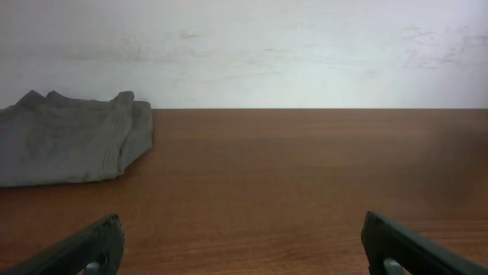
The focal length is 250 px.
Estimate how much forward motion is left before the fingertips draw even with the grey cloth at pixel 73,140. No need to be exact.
12 inches.
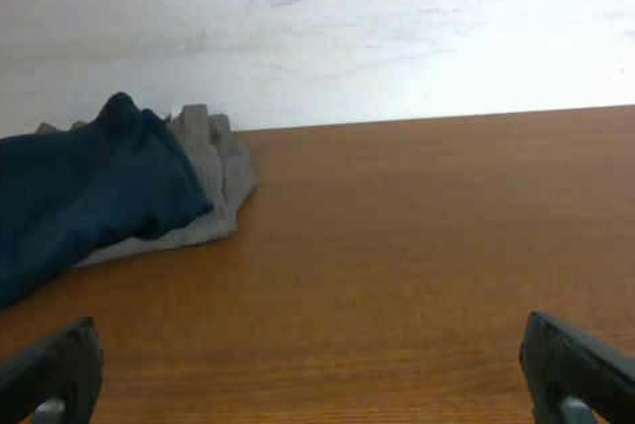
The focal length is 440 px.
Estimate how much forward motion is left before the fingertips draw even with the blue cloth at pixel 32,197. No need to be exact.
11 inches.
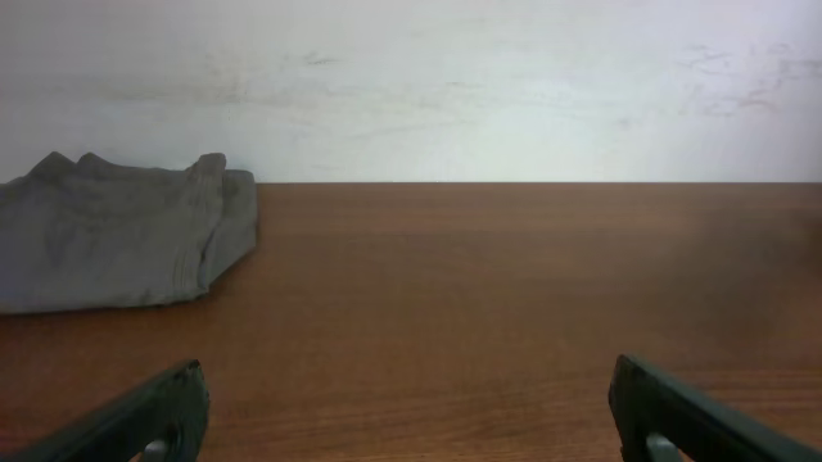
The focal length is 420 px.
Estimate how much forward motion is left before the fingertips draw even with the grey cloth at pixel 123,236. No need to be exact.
12 inches.
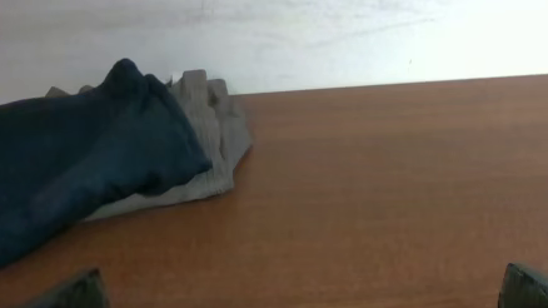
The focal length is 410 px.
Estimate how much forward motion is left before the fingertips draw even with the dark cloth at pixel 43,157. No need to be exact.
11 inches.
